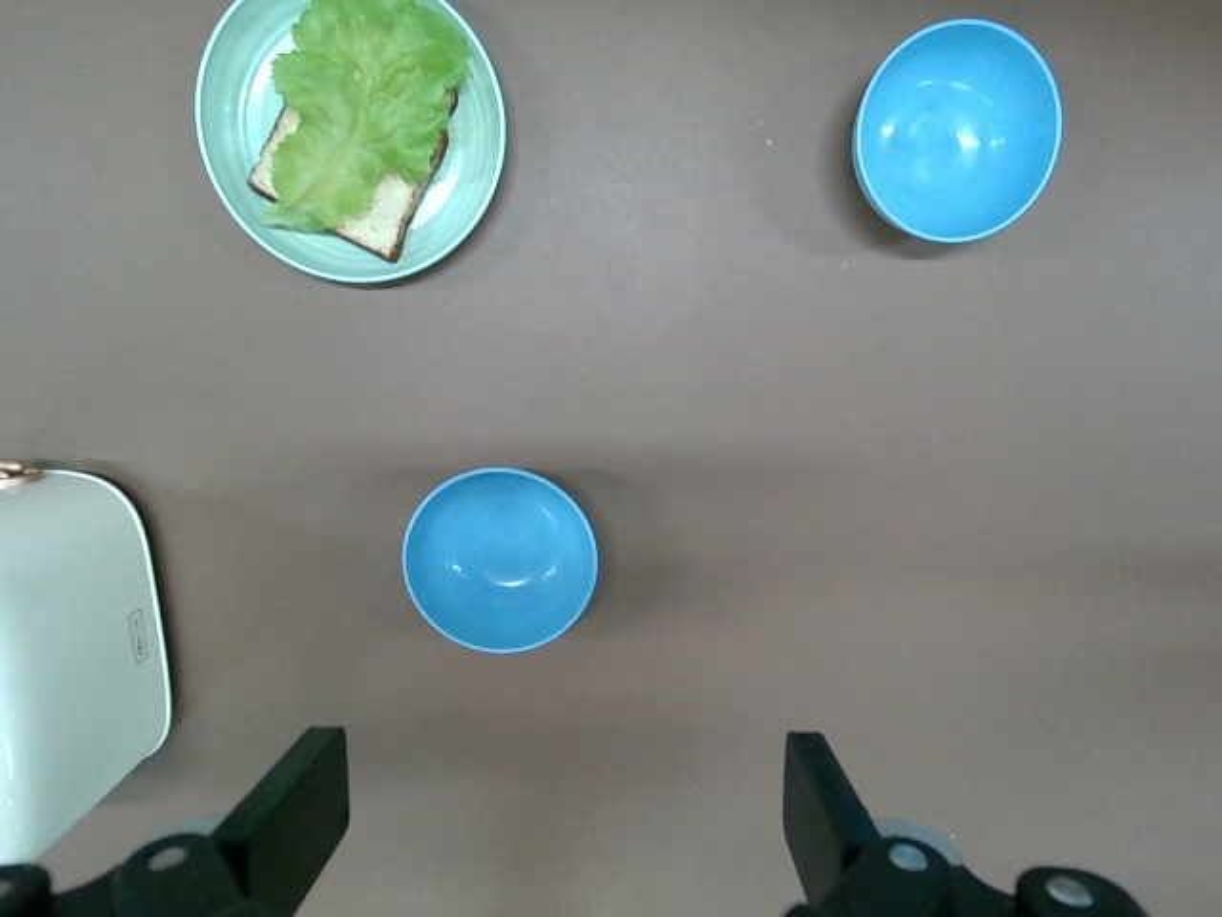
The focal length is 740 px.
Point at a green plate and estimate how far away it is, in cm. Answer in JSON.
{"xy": [228, 193], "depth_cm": 48.1}
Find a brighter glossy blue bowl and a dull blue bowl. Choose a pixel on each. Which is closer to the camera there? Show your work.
Brighter glossy blue bowl: pixel (957, 130), depth ~ 50.5 cm
Dull blue bowl: pixel (501, 560), depth ~ 55.9 cm
Depths: 50.5 < 55.9
Closer to the camera: brighter glossy blue bowl
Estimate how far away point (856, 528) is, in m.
0.569
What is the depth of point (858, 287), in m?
0.531
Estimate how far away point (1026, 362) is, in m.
0.547
